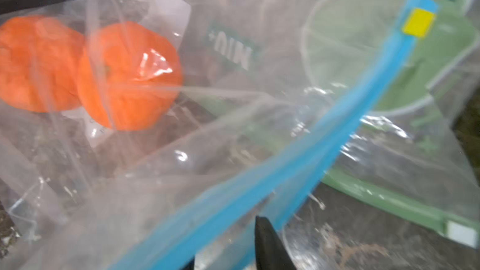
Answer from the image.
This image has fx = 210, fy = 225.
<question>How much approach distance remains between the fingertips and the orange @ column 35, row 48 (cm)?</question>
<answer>8.4</answer>
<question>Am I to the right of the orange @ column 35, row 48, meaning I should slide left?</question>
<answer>Yes.</answer>
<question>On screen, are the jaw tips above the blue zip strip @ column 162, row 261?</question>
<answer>Yes.</answer>
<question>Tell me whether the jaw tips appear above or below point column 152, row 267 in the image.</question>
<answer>Above.</answer>
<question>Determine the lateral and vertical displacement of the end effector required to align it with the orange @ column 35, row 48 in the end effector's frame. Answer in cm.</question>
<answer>13.5 left, 6.0 up</answer>
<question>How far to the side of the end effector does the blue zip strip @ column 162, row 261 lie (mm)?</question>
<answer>21 left</answer>
